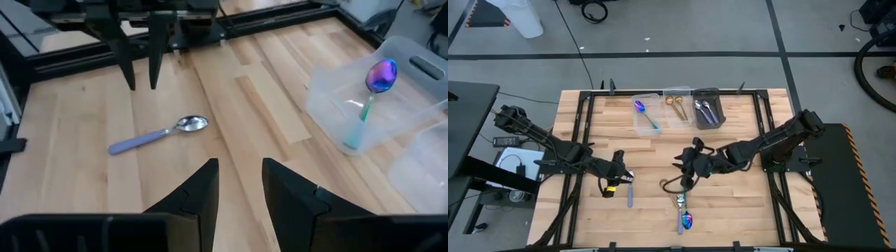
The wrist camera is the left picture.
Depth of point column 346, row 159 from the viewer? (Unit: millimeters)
339 mm
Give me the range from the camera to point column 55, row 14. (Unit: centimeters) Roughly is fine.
22 cm
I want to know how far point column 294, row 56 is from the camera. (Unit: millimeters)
488 mm
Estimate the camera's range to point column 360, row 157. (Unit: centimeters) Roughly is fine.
34 cm
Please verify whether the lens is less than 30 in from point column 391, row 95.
yes
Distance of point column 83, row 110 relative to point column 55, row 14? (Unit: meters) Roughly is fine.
0.23 m
